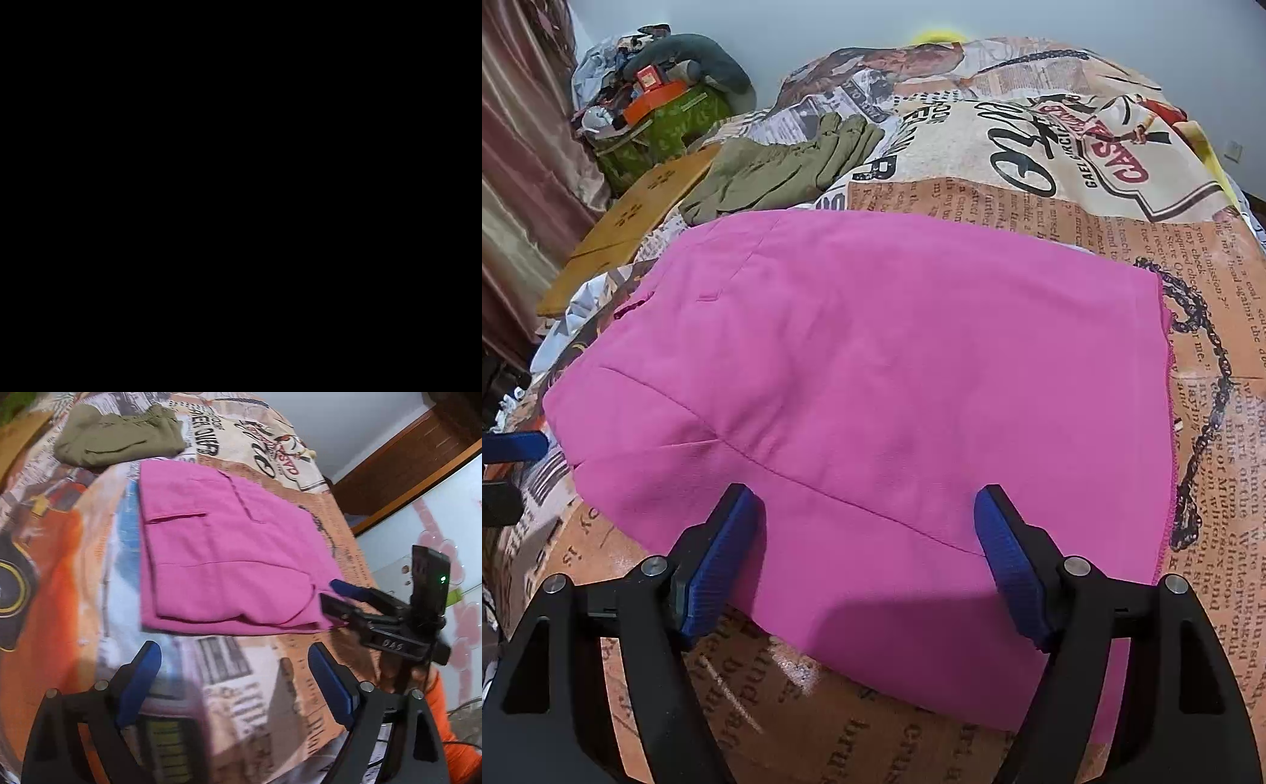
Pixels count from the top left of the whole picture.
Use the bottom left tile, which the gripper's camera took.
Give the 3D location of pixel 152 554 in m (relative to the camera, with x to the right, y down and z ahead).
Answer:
(-0.061, -0.023, 0.128)

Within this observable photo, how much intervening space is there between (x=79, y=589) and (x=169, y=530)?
8.2 centimetres

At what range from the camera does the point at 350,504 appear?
190.5cm

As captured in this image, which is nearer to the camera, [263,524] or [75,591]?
[75,591]

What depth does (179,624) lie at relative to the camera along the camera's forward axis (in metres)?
0.12

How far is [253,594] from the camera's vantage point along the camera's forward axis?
14.1 cm

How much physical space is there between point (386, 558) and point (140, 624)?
5.020 feet

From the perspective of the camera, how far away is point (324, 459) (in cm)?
177.5

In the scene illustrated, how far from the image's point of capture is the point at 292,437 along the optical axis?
44.4cm

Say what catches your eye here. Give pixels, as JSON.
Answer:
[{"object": "newsprint-patterned bedspread", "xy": [55, 544]}, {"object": "orange sleeve", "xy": [443, 723]}]

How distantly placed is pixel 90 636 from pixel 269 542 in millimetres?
159

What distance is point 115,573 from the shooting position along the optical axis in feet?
0.41

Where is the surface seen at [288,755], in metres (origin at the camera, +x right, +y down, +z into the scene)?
(0.034, 0.115, 0.100)

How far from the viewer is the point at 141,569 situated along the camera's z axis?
0.13 m

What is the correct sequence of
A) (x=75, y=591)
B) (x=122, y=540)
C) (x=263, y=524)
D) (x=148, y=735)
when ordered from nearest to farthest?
(x=148, y=735) < (x=75, y=591) < (x=122, y=540) < (x=263, y=524)

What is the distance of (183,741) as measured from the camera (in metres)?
0.08

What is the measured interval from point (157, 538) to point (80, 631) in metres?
0.09
